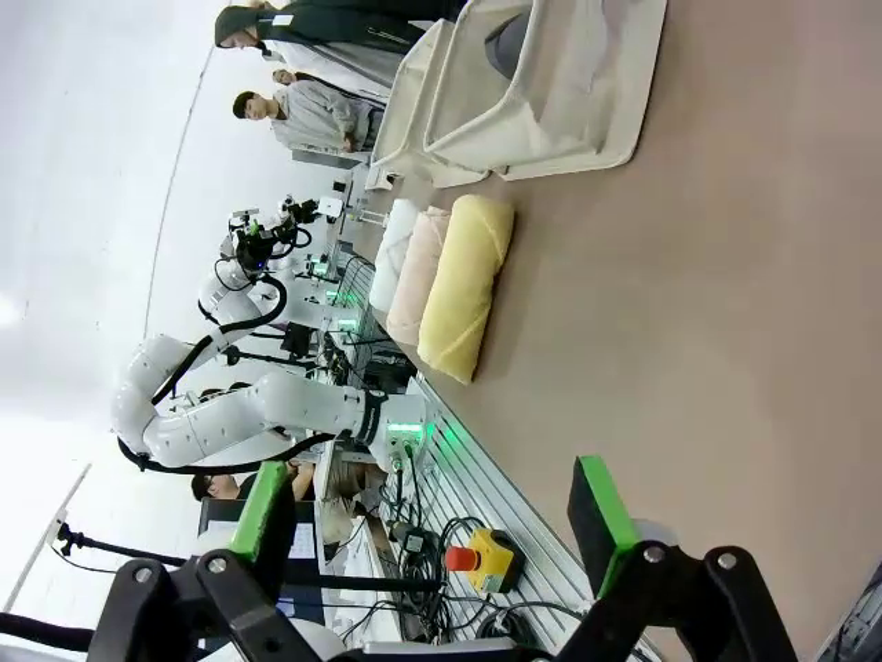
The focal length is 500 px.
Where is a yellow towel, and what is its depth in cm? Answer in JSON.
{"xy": [478, 233], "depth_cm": 57.1}
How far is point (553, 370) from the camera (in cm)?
46.4
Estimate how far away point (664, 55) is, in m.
0.367
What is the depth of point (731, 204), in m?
0.292
